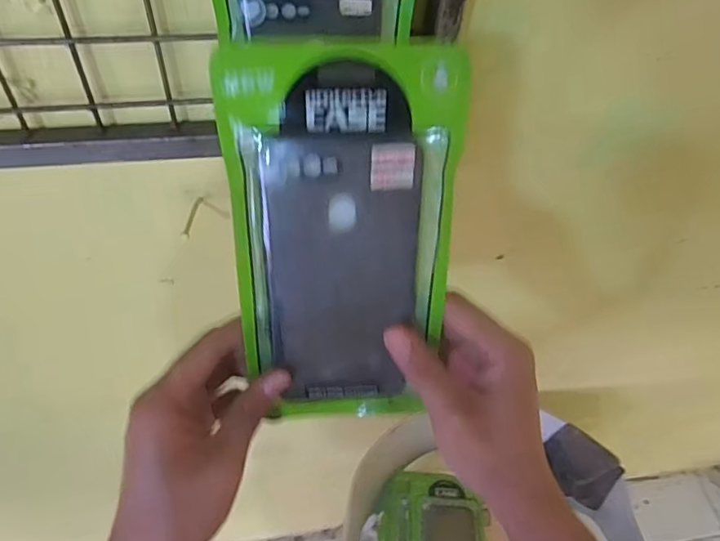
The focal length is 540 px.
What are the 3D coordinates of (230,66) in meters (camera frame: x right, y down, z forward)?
(-0.054, -0.085, 0.225)

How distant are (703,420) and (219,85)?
181.9 cm

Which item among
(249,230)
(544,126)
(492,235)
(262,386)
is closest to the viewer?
(249,230)

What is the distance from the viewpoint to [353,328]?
0.29m

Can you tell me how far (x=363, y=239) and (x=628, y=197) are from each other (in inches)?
15.53

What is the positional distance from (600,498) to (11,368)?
4.397ft

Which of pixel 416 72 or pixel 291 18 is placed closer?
pixel 416 72

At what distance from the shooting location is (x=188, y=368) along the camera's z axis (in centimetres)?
28.4

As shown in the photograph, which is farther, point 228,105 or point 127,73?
point 127,73

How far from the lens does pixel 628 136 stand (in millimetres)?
488

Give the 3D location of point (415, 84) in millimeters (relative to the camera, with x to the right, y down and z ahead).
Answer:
(24, -83, 239)

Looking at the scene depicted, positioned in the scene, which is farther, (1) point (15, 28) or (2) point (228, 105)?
(1) point (15, 28)

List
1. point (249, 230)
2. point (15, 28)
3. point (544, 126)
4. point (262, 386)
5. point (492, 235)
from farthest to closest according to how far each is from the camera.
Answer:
point (492, 235), point (544, 126), point (15, 28), point (262, 386), point (249, 230)

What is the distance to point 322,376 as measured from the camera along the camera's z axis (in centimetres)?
30.8

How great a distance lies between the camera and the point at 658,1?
0.40m

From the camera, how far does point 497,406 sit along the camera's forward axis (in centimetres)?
28.3

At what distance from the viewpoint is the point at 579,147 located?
50.1 centimetres

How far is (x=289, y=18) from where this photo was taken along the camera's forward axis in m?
0.30

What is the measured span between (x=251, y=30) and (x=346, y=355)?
18.9cm

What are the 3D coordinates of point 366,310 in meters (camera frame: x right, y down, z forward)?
(0.004, 0.021, 0.288)

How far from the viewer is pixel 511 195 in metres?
0.54

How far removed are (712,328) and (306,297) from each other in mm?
1610

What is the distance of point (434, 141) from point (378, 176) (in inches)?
1.21
